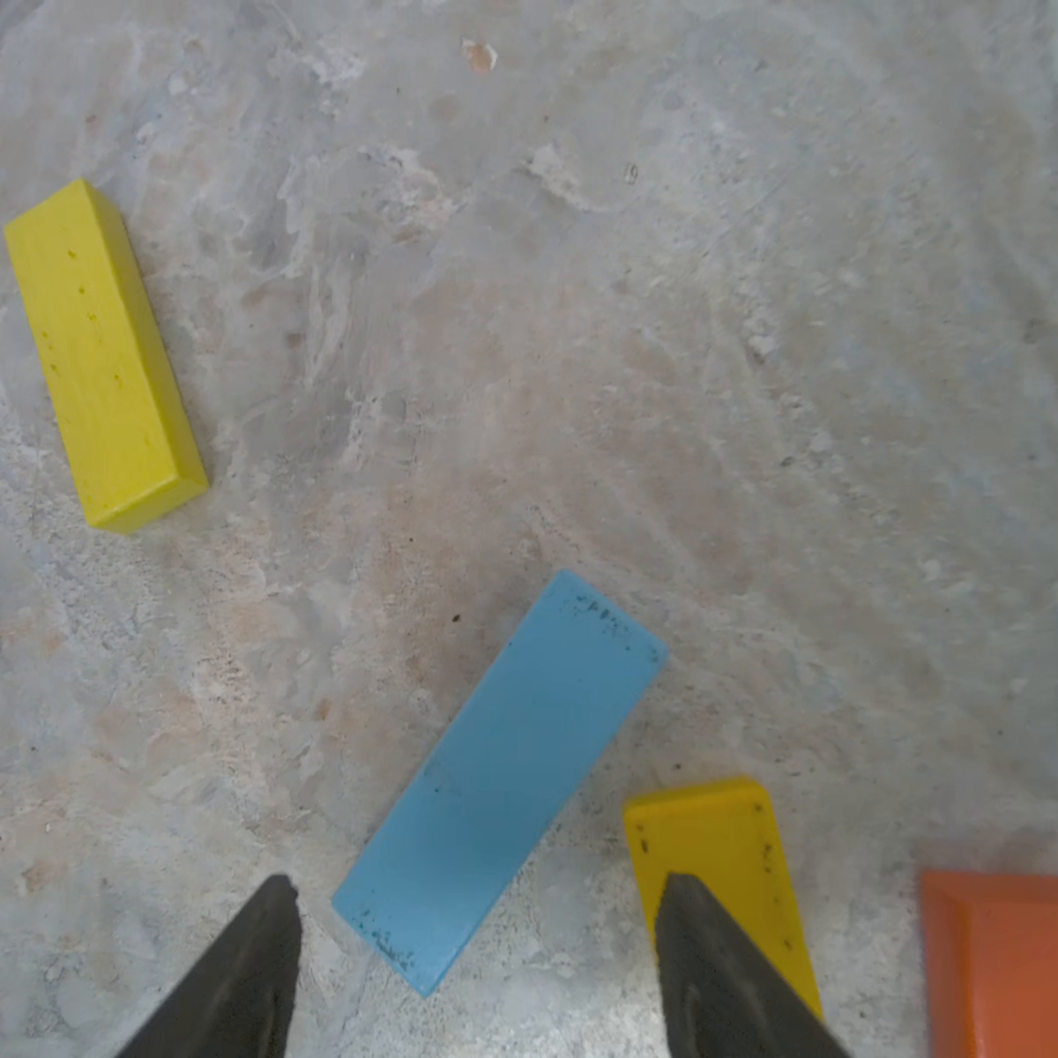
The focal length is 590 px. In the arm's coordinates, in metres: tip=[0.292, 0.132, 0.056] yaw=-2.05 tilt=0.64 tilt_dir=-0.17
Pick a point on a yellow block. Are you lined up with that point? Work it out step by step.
Yellow block: pixel (137, 468)
Where the gripper would land, going straight down: (515, 838)
Error right in the image ≈ -0.097 m
Error up in the image ≈ 0.079 m
Image right, in the arm's axes = (cos(yaw), sin(yaw)) = (cos(-2.05), sin(-2.05)) = (-0.461, -0.887)
Image up, in the arm's axes = (-sin(yaw), cos(yaw)) = (0.887, -0.461)
Move = error right · image right + error up · image up = -0.097 · (-0.461, -0.887) + 0.079 · (0.887, -0.461) = (0.115, 0.050) m
Target = tip + move = (0.292, 0.132) + (0.115, 0.050) = (0.407, 0.182) m
Distance to move = √(0.115² + 0.050²) = 0.125 m
Lined up (within 0.02 m)? 0.125 ≥ 0.02, so no
